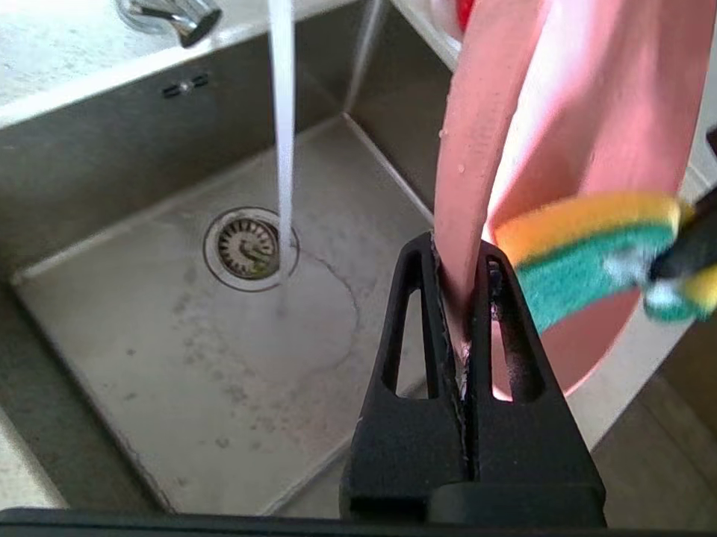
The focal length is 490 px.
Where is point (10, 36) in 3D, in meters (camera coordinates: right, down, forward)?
(-0.251, -0.168, 0.375)

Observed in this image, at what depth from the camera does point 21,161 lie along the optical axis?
1.312 ft

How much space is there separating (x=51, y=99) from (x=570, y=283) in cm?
38.0

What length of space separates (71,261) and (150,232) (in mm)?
83

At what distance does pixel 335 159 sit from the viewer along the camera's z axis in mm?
674

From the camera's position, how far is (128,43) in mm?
400

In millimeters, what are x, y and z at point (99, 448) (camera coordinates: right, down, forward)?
(-234, 164, 459)

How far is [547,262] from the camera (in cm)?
17.8

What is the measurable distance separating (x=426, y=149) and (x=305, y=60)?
197 mm

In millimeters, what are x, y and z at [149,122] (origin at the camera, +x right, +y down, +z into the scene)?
(-186, -131, 453)

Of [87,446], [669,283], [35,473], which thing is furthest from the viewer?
[87,446]

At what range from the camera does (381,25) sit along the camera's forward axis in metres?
0.548

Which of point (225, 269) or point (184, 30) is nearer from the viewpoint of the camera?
point (184, 30)

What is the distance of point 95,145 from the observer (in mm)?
436

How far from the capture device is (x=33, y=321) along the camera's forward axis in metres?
0.513

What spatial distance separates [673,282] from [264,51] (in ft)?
1.346

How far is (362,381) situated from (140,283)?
0.275m

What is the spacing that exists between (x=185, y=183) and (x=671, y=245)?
51.5 cm

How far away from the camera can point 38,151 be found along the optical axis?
0.402 m

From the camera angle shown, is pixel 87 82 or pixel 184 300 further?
pixel 184 300

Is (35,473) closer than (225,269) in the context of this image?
Yes

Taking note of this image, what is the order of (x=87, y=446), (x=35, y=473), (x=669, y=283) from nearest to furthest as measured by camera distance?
1. (x=669, y=283)
2. (x=35, y=473)
3. (x=87, y=446)

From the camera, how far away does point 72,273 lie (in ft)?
1.771
